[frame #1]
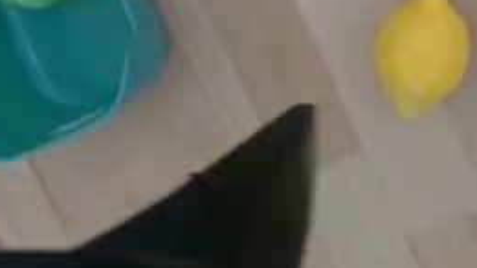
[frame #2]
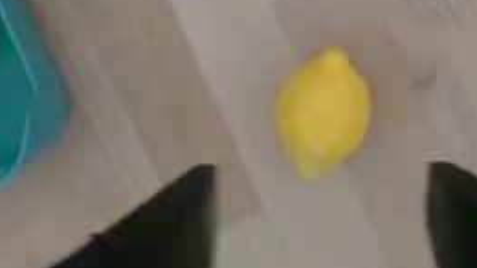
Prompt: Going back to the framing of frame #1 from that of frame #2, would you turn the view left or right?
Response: left

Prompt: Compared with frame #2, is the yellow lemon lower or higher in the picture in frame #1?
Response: higher

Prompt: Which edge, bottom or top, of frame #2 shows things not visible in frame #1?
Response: top

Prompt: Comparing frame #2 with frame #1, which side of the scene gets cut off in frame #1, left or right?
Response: right

